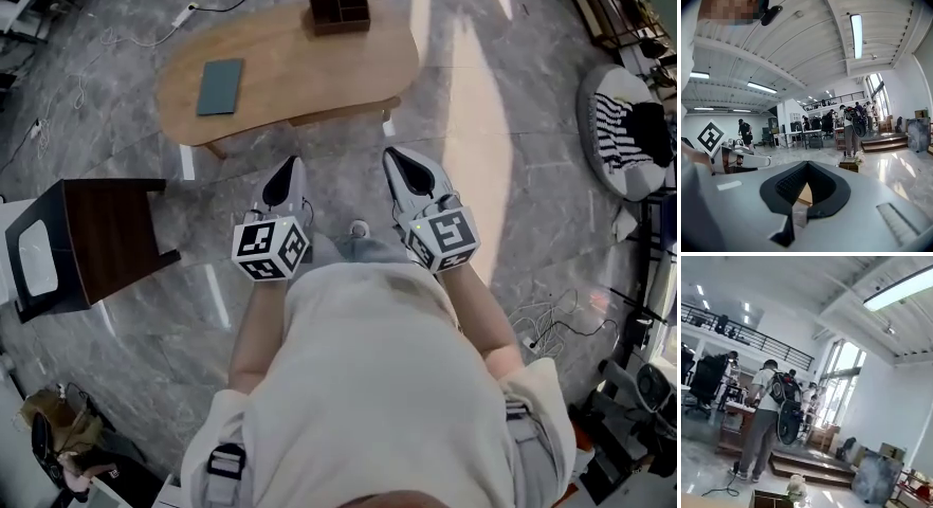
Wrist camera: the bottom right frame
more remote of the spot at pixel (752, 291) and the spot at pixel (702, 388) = the spot at pixel (702, 388)
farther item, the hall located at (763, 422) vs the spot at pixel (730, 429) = the spot at pixel (730, 429)
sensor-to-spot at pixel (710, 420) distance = 2.91 m
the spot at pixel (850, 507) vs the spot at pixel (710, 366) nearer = the spot at pixel (850, 507)
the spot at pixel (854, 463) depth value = 3.27 m
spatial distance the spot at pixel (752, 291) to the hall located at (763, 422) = 2.17 m
